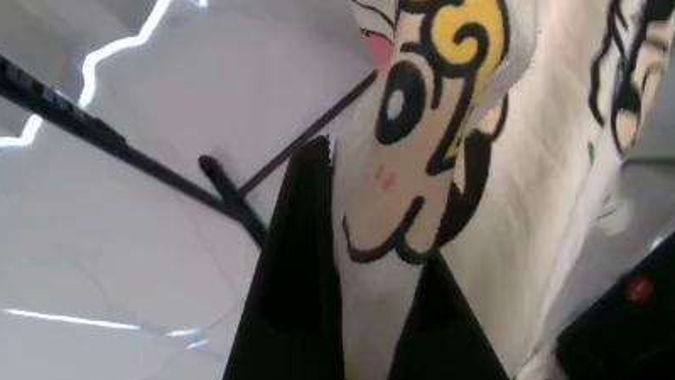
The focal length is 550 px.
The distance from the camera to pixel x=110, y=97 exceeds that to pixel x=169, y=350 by 0.22m.
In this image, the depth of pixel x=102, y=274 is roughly 1.20m.
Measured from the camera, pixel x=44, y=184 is 1.30m away.
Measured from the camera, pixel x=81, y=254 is 1.23m away.
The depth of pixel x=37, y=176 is 1.32m.
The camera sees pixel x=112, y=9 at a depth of 1.27m.
